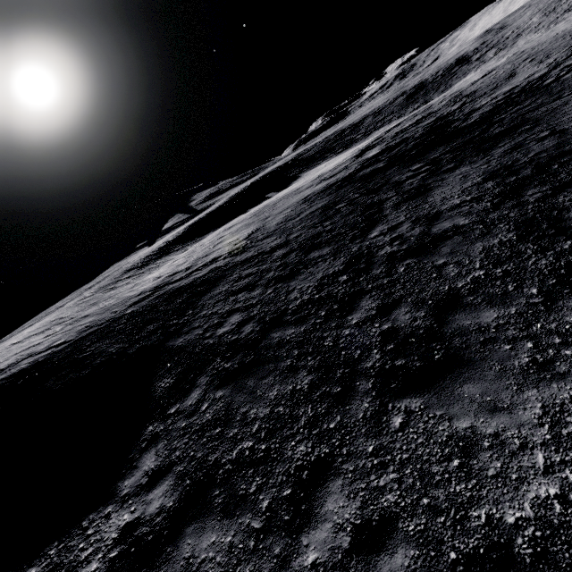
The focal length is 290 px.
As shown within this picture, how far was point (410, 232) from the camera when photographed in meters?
8.73

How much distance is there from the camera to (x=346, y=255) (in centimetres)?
932

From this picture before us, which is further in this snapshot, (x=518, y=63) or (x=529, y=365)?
(x=518, y=63)

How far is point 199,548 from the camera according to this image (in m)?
4.18

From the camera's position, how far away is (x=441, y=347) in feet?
16.7

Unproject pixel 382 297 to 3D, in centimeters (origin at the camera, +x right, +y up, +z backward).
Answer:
(231, -27, -681)

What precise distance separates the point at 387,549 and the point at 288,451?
1.88m

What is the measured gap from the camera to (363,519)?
362 centimetres

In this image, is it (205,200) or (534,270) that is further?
(205,200)

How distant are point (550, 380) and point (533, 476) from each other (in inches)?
54.8

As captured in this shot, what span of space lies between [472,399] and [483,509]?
1392 millimetres

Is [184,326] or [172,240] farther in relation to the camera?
[172,240]

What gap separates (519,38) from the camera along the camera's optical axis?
107 feet

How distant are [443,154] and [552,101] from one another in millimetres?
4750

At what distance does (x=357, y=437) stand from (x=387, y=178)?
41.5 ft

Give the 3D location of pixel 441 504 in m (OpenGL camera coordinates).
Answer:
(1.85, -2.61, -3.41)

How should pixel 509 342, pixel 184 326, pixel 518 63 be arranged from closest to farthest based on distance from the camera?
1. pixel 509 342
2. pixel 184 326
3. pixel 518 63

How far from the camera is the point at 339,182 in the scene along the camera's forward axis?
17.1 metres

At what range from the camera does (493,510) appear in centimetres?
318

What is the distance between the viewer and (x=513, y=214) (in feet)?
24.1

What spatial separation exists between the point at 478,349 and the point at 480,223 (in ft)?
14.4

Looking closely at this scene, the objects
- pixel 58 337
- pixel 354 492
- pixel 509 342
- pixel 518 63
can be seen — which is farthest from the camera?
pixel 518 63

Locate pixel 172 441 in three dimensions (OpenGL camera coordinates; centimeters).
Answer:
(-244, -333, -613)
